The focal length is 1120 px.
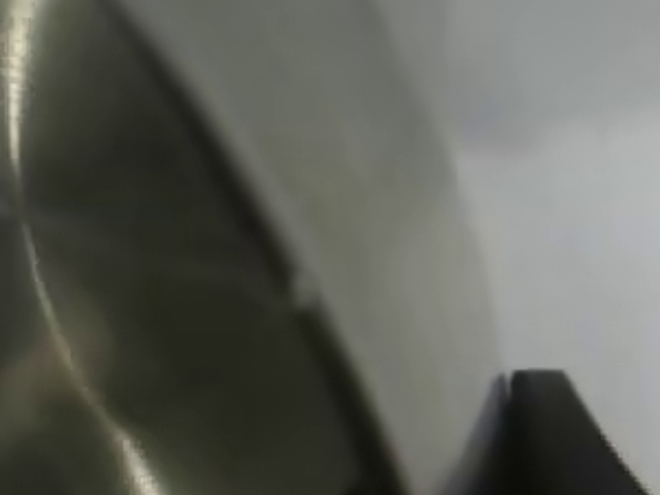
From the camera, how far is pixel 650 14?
0.160m

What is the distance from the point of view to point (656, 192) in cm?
16.7

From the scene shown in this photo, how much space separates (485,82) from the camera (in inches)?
6.83

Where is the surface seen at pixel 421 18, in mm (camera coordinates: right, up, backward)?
(14, 36, -175)

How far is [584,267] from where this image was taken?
0.174 meters

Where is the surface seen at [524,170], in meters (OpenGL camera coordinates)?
(0.030, 0.012, -0.174)

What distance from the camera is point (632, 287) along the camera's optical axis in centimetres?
17.2

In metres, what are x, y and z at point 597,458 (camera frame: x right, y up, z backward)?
(0.023, -0.018, -0.097)

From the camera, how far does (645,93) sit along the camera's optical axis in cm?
16.3

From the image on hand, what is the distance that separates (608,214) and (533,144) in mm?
16

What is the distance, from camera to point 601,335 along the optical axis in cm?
17.6

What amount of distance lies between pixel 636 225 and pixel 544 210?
1.5cm

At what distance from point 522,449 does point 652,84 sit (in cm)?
8.1

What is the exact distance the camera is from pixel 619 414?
17.8 centimetres

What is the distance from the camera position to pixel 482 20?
17.1 cm
